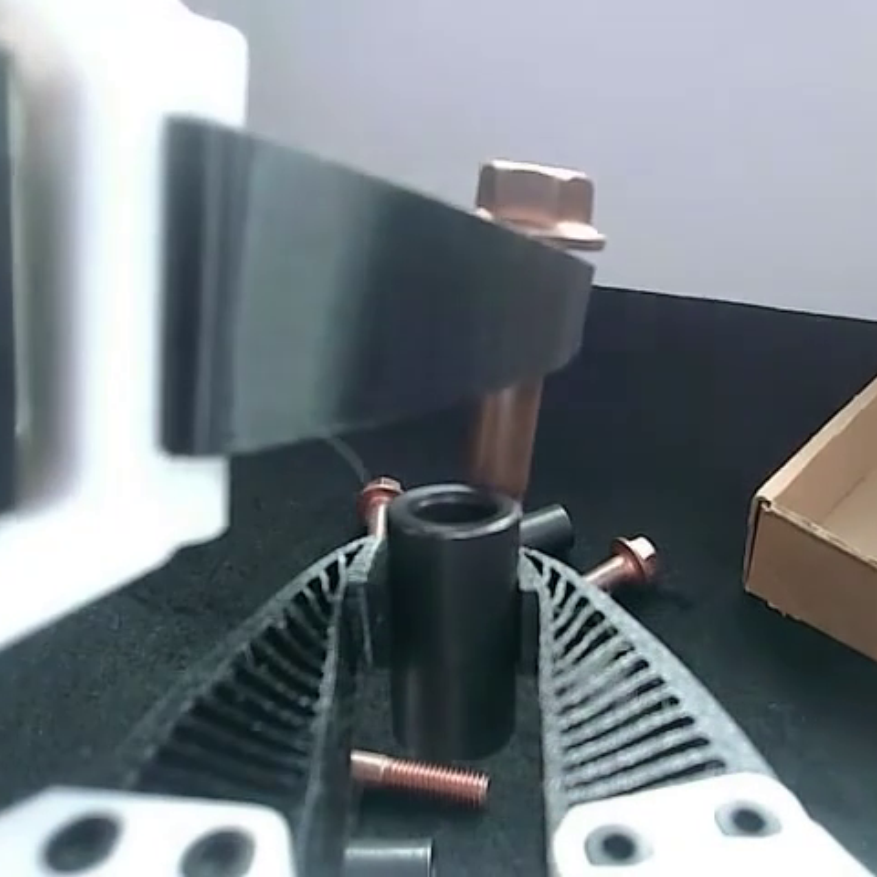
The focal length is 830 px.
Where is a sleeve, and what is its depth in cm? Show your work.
Position in the image: (448, 623)
Edge pixels: (449, 763), (454, 485)
Size in the image = √((454 − 449)² + (763 − 485)²) = 278 px
True size ≈ 4.1 cm
Distance = focal length × true size / size in the image = 830 × 4.1 / 278 = 12.2 cm
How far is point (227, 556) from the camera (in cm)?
31.9
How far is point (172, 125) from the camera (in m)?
0.065
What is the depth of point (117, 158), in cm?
6.4
